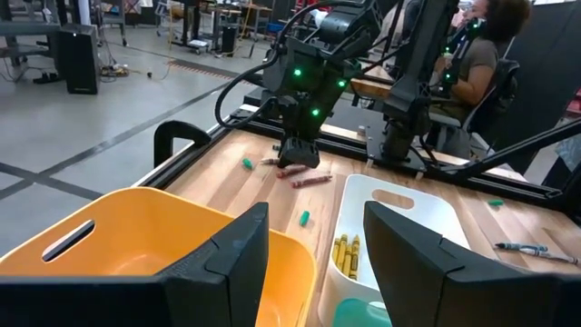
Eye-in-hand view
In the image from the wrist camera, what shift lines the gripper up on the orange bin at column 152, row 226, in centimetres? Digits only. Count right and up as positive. [-15, -10]
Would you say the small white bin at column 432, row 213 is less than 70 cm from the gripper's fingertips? yep
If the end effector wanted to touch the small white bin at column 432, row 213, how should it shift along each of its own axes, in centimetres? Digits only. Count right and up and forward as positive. [17, -14, 25]
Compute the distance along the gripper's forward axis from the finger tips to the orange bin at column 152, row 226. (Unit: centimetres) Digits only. 16
